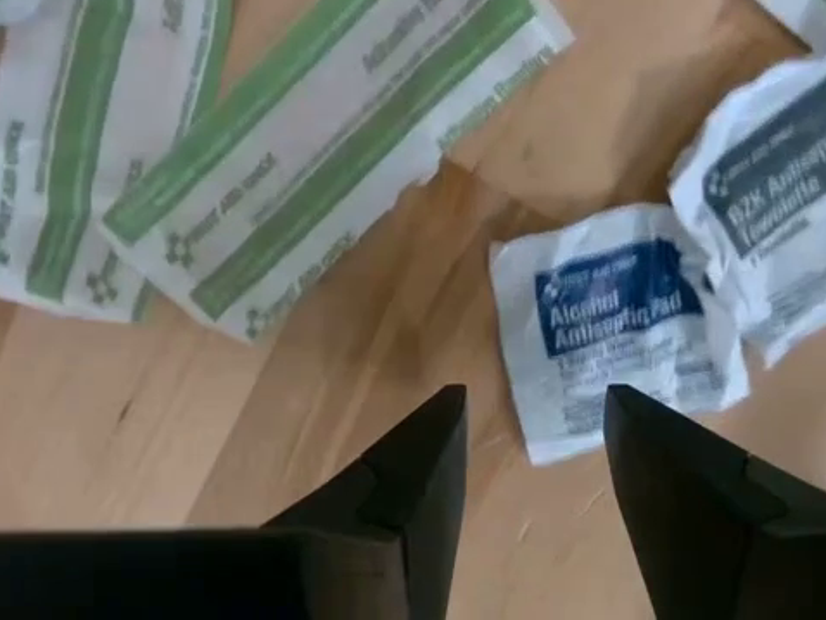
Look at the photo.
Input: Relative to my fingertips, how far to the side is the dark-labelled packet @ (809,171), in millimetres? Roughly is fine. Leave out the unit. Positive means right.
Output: +55
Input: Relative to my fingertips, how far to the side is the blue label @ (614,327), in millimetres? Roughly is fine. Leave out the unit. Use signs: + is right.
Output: +15
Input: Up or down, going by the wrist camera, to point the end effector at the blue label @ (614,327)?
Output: up
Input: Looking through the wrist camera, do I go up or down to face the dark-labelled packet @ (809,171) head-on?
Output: up
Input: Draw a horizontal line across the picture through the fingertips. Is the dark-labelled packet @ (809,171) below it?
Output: no
